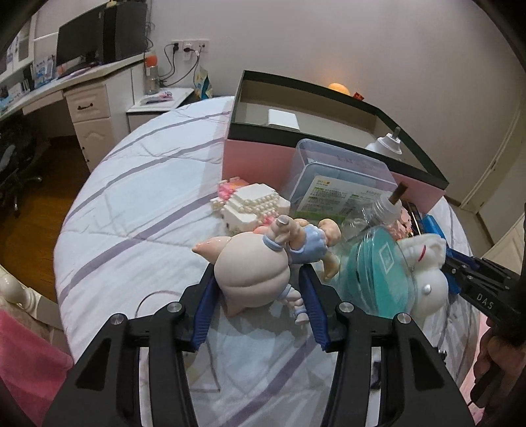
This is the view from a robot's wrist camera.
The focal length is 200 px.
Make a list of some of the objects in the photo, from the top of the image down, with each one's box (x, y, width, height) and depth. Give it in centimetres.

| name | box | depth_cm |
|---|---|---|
| pink cardboard box | [222, 71, 226, 142] | 14.9 |
| white desk | [127, 87, 67, 45] | 83.4 |
| clear plastic box | [280, 139, 116, 82] | 13.1 |
| clear pump bottle | [341, 183, 66, 59] | 12.3 |
| white building block toy | [221, 184, 69, 49] | 12.9 |
| teal round container | [336, 226, 79, 92] | 9.9 |

